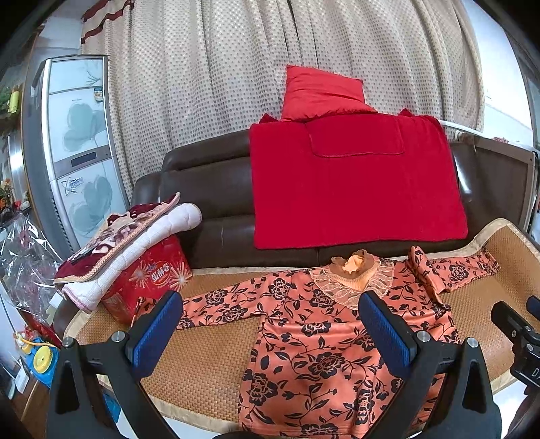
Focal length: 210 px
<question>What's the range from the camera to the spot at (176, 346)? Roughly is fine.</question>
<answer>40 cm.</answer>
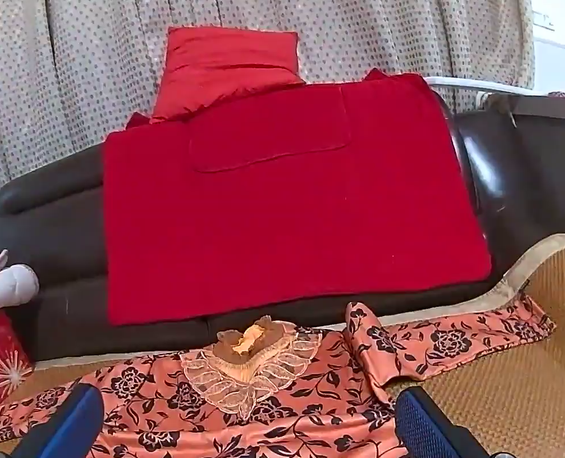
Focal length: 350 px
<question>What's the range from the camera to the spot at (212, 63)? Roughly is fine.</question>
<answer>89 cm.</answer>
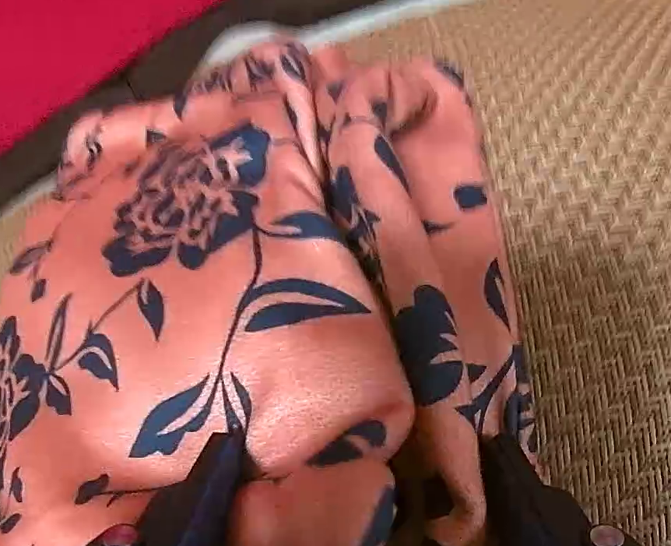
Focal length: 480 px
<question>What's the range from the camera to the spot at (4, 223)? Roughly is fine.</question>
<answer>42 cm.</answer>
